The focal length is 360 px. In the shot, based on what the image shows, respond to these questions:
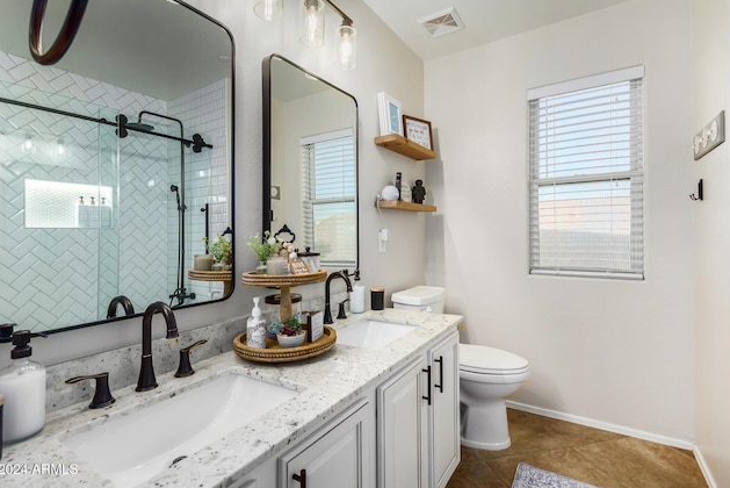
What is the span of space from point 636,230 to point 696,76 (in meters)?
0.91

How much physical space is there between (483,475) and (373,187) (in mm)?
1745

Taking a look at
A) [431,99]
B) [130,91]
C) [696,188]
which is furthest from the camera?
[431,99]

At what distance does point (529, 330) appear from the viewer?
260cm

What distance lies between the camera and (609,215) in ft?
7.79

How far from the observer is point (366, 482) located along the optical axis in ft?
3.63

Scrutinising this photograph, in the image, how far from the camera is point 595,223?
242 cm

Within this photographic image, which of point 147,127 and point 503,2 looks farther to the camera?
point 503,2

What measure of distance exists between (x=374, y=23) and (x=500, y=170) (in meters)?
1.34

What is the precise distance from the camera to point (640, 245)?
2.28 m

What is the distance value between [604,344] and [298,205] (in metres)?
2.17

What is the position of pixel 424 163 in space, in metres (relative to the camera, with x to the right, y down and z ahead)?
(0.49, -0.67, 3.00)

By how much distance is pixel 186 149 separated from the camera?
48.6 inches

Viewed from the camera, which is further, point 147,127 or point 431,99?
point 431,99

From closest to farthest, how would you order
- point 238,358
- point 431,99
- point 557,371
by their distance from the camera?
point 238,358 → point 557,371 → point 431,99

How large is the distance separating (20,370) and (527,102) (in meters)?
2.93

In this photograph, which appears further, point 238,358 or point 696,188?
point 696,188

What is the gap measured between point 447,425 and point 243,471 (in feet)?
4.39

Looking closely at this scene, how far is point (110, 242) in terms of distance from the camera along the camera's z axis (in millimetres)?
1028

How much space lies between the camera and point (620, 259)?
235 centimetres

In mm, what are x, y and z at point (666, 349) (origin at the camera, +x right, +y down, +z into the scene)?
(1841, 640, 2191)

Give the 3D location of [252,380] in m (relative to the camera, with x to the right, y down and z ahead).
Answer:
(-0.36, 0.43, 1.14)

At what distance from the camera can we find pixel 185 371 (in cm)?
112
